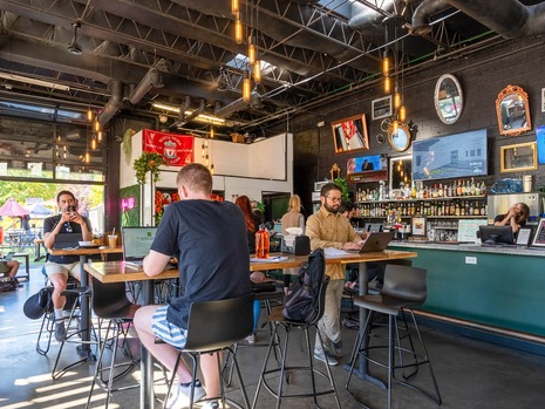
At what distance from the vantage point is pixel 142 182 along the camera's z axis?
7.62 meters

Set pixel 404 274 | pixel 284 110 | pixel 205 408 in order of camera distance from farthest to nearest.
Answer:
pixel 284 110
pixel 404 274
pixel 205 408

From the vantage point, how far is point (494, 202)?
681 centimetres

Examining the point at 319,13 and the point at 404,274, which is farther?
the point at 319,13

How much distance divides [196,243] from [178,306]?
0.38m

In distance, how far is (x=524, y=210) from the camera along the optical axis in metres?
5.87

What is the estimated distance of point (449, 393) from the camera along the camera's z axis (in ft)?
10.4

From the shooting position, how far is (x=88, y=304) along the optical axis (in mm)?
3994

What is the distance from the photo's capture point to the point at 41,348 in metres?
4.27

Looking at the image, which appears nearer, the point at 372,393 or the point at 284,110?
the point at 372,393

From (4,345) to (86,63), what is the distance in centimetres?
593

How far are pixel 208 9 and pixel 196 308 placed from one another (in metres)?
5.15

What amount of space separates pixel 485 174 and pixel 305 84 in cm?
493

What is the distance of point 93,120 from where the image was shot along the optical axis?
449 inches

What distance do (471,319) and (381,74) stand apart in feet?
19.3

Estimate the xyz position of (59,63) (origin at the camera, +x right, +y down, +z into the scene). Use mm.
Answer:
(-4195, -2756, 7924)

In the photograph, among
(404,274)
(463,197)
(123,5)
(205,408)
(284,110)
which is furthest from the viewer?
(284,110)

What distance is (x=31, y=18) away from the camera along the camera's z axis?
21.4ft

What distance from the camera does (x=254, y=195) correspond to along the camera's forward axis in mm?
10891

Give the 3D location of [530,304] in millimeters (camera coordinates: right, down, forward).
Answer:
(2626, 1019, 4146)

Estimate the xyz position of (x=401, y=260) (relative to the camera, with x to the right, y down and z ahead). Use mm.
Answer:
(1648, 725, 5195)

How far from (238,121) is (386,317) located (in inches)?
340

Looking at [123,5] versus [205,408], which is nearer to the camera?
[205,408]
